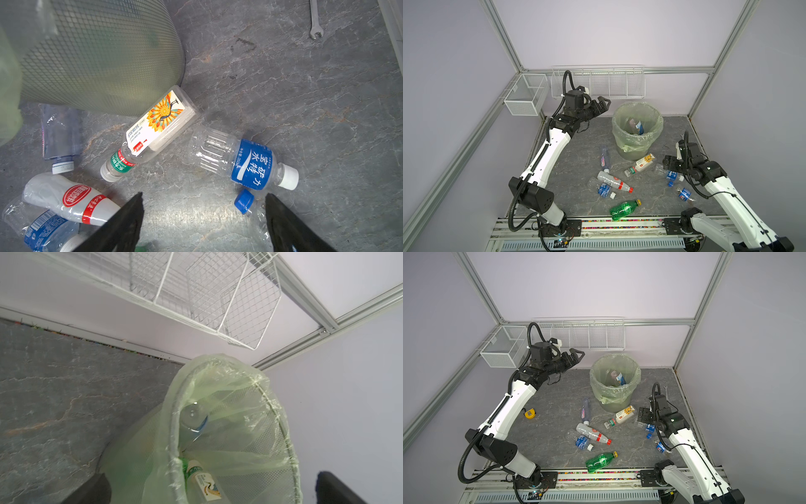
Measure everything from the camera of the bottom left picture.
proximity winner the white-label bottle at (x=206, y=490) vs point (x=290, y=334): The white-label bottle at (x=206, y=490).
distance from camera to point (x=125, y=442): 35.7 cm.
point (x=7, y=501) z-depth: 32.2 cm.
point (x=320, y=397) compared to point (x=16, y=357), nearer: Point (x=16, y=357).
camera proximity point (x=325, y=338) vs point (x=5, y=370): Point (x=5, y=370).
